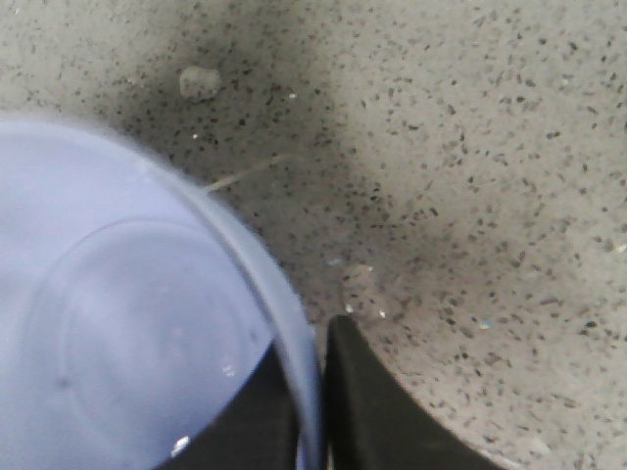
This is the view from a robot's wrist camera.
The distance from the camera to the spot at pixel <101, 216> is 0.163 m.
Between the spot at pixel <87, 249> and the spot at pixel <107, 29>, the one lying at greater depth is the spot at pixel <107, 29>.
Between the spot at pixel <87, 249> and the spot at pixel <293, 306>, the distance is 0.085 m.
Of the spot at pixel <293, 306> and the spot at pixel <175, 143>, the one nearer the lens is the spot at pixel <293, 306>.
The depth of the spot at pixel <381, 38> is 0.164 m.
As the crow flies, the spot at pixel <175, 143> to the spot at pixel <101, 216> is 0.042 m.
